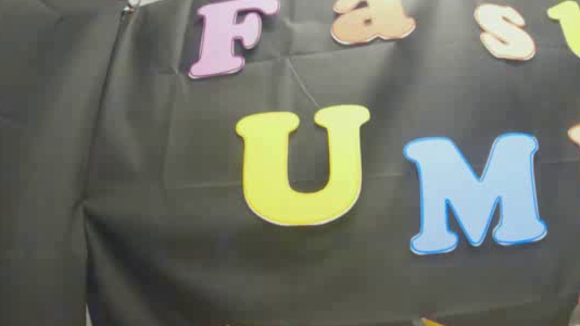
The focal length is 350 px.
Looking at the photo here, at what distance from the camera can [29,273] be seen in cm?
64.6

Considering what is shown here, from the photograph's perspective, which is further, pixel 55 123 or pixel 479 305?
pixel 55 123

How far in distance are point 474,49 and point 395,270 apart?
0.77 meters

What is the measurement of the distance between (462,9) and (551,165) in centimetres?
64.5

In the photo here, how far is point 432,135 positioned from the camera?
85.0cm

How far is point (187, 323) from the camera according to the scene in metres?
0.83

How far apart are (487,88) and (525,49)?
0.26 metres

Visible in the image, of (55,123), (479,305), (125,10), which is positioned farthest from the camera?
(125,10)

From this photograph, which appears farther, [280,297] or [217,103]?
[217,103]

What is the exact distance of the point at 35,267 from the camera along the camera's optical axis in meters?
0.67

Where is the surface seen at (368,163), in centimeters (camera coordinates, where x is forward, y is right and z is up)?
(86.0, 19.9, -0.1)

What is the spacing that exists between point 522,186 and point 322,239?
559mm

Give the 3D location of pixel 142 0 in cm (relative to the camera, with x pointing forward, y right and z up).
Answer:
(132.0, -68.0, 84.0)

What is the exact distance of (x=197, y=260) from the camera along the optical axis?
2.821 ft

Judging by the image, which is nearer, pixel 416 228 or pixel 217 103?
pixel 416 228

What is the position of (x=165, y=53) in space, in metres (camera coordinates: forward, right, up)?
(1.115, -0.441, 0.437)

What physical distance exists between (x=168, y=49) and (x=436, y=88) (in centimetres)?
89.3

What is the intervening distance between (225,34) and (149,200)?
0.66 meters

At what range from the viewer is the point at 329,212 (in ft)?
2.74

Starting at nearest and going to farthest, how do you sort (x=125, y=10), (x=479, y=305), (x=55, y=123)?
(x=479, y=305), (x=55, y=123), (x=125, y=10)

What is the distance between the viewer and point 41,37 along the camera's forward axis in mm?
790

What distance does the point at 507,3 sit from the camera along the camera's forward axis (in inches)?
36.83

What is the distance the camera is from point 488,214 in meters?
0.77
